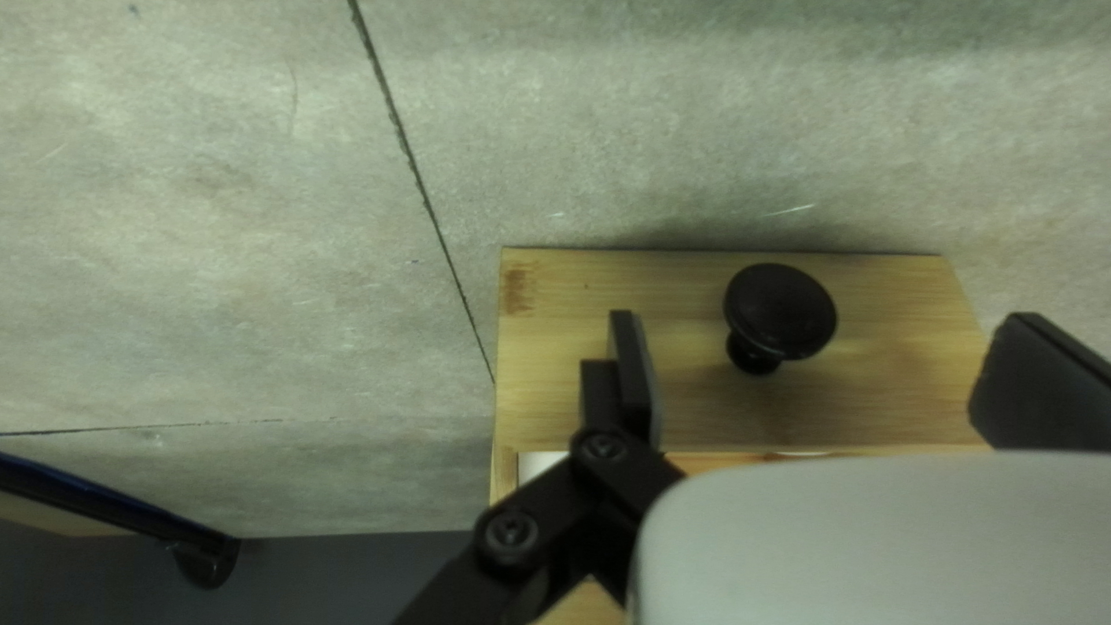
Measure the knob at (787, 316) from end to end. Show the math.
True size ≈ 2.9 cm
Endpoints: (726, 322), (836, 312)
Size in pixels = √((836 - 726)² + (322 - 312)²) = 110 px
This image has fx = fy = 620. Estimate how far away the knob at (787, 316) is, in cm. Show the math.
Depth = focal length × true size / size in pixels = 620 × 2.9 / 110 = 16.3 cm
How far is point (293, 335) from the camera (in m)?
0.26
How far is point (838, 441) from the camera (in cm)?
16.9
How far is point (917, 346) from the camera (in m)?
0.19
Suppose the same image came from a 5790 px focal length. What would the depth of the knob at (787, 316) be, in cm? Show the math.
Depth = focal length × true size / size in pixels = 5790 × 2.9 / 110 = 152.6 cm
